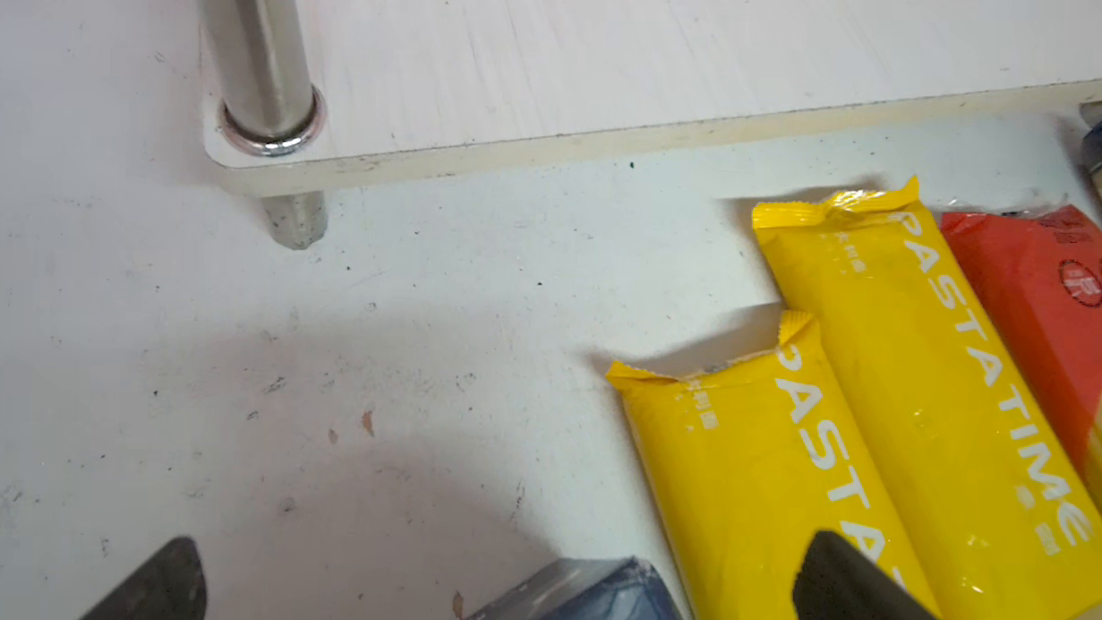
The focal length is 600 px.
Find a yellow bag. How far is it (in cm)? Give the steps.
Position in the image: (751, 446)
Edges: (685, 585), (895, 512)
Span in pixels = √((895 − 685)² + (585 − 512)²) = 222 px
Physical span ≈ 7.6 cm
Distance from the camera = focal length × physical span ÷ span in pixels = 600 × 7.6 ÷ 222 = 20.5 cm
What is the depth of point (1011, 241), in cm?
27.0
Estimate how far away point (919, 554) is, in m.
0.210
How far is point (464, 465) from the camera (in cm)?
21.3
